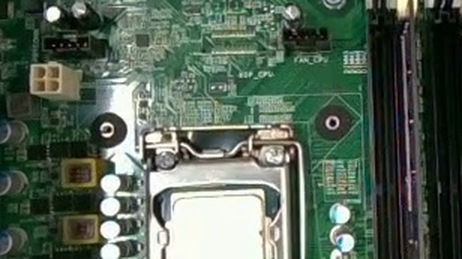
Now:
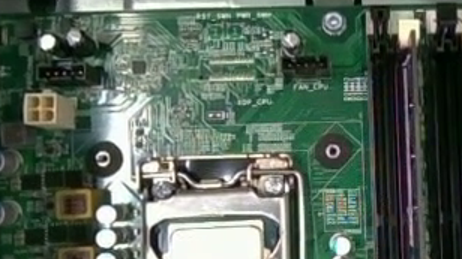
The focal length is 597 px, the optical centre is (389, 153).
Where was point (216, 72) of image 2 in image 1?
[218, 45]
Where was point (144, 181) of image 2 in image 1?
[148, 151]
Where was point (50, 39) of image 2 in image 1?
[55, 11]
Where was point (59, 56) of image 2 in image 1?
[64, 28]
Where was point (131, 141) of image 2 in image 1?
[134, 112]
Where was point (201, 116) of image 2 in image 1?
[204, 88]
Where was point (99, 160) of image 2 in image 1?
[103, 131]
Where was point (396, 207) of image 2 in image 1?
[395, 176]
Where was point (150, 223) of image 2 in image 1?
[153, 192]
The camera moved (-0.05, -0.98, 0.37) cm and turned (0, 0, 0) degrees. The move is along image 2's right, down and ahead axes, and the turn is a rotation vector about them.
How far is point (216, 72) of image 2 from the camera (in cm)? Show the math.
In image 1: (218, 45)
Lens distortion: small
With the camera's turn undone = (218, 45) rotated by (0, 0, 0) degrees = (218, 45)
Disparity in y = 45 - 72 = -27 px
Pixels from centre = 45 - 153 = -108 px
Depth = (focal length * move down - pixels from centre * move ahead) / disparity = (597 * (-0.98) - (-108) * 0.37) / (-27) = (-585.06 - (-39.96)) / (-27) = -545.1 / (-27) = 20.2 cm
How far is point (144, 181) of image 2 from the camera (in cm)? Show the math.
In image 1: (148, 151)
Lens distortion: small
With the camera's turn undone = (148, 151) rotated by (0, 0, 0) degrees = (148, 151)
Disparity in y = 151 - 181 = -30 px
Pixels from centre = 151 - 153 = -2 px
Depth = (focal length * move down - pixels from centre * move ahead) / disparity = (597 * (-0.98) - (-2) * 0.37) / (-30) = (-585.06 - (-0.74)) / (-30) = -584.32 / (-30) = 19.5 cm
